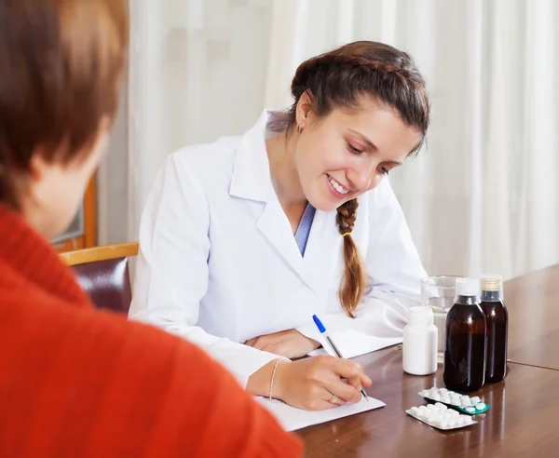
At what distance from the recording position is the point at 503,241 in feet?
8.55

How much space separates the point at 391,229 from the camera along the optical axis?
179cm

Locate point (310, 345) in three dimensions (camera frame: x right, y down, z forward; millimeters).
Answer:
(60, 226, 1444)

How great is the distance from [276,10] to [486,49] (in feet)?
2.68

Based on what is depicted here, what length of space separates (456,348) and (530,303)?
0.66m

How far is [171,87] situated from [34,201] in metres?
2.83

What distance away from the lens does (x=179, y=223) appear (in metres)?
1.49

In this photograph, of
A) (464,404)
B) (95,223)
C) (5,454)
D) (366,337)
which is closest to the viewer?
(5,454)

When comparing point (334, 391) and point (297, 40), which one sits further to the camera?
point (297, 40)

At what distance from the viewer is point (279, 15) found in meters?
2.87

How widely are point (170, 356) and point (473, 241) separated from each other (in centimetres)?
236

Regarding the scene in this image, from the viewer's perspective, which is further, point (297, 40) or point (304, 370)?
point (297, 40)

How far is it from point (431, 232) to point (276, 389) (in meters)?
1.70

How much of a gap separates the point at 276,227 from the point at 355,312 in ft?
0.84

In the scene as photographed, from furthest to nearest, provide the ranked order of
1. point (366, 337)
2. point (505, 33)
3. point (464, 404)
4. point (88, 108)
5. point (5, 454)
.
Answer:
1. point (505, 33)
2. point (366, 337)
3. point (464, 404)
4. point (88, 108)
5. point (5, 454)

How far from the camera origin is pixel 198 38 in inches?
123

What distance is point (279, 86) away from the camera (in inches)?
114

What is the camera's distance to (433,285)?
1.38 metres

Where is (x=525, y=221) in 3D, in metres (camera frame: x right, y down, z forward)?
(0.85, -0.03, 2.58)

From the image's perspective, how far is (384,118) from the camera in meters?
1.46

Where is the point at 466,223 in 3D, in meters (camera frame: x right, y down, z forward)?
(0.67, -0.02, 2.67)

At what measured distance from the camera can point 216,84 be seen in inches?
123

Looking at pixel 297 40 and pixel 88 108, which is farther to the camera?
pixel 297 40
